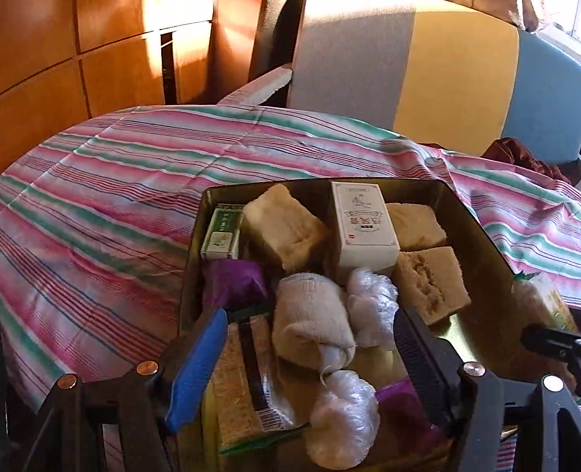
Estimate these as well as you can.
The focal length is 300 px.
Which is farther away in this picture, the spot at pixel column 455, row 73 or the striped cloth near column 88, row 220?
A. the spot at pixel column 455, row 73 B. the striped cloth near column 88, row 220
A
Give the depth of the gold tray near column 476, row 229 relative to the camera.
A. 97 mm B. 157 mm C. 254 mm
C
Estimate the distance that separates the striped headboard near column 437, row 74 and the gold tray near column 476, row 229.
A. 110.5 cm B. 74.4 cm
B
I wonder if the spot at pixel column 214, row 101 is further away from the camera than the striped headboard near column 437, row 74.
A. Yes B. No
A
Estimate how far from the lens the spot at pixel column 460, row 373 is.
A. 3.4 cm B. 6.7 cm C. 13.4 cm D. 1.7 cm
B
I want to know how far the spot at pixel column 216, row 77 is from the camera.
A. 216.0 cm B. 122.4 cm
B
